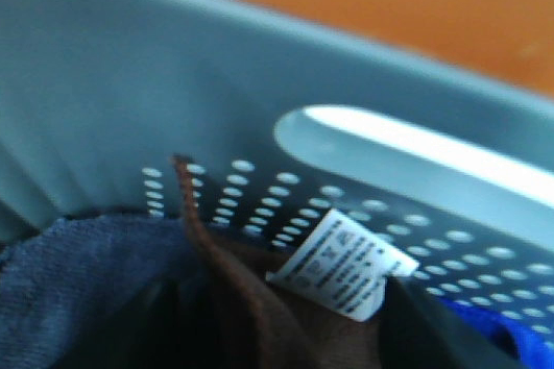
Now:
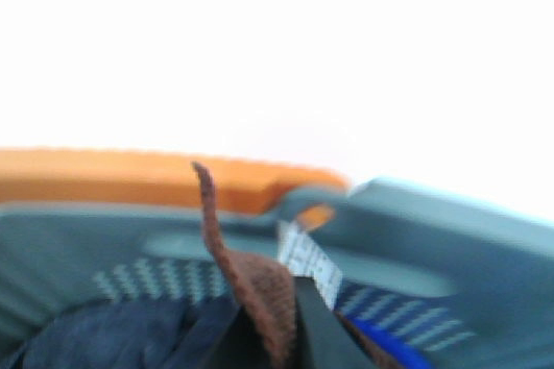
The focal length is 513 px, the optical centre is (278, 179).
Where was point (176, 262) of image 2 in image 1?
[312, 176]
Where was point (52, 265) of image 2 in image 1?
[86, 127]
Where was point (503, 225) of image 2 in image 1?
out of view
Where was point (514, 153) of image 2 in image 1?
out of view
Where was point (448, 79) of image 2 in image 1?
out of view
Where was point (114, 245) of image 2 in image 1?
[224, 113]
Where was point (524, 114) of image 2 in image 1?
out of view
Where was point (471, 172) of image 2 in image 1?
out of view
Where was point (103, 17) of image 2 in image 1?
out of view
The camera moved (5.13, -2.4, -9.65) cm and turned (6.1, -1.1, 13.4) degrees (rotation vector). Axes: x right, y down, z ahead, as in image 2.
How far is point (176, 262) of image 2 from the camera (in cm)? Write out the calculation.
In image 1: (312, 176)
Lens distortion: small
With the camera's turn undone = (312, 176) rotated by (-6.1, 1.1, -13.4) degrees = (327, 221)
Parallax in x = 327 − 176 = 151 px
Pixels from centre = 327 − 278 = 49 px
Depth = (focal length × move right − pixels from centre × move ahead) ÷ parallax = (513 × 5.13 − 49 × (-9.65)) ÷ 151 = (2631.69 − (-472.85)) ÷ 151 = 3104.54 ÷ 151 = 20.6 cm
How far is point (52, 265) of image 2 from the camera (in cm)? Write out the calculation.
In image 1: (86, 127)
Lens distortion: small
With the camera's turn undone = (86, 127) rotated by (-6.1, 1.1, -13.4) degrees = (97, 226)
Parallax in x = 97 − 52 = 45 px
Pixels from centre = 97 − 278 = -181 px
Depth = (focal length × move right − pixels from centre × move ahead) ÷ parallax = (513 × 5.13 − (-181) × (-9.65)) ÷ 45 = (2631.69 − 1746.65) ÷ 45 = 885.04 ÷ 45 = 19.7 cm
